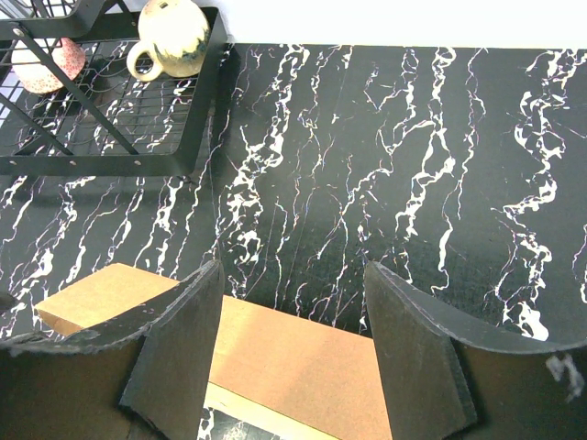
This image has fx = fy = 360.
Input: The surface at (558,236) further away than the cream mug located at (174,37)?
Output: No.
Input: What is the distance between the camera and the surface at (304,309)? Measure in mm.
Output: Its depth is about 401 mm.
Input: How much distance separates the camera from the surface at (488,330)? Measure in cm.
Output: I'd estimate 7.8 cm.
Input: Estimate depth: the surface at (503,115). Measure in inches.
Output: 17.0 in or so.
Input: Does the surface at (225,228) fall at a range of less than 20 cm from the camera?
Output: No.
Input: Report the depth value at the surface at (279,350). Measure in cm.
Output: Looks like 19.3 cm.
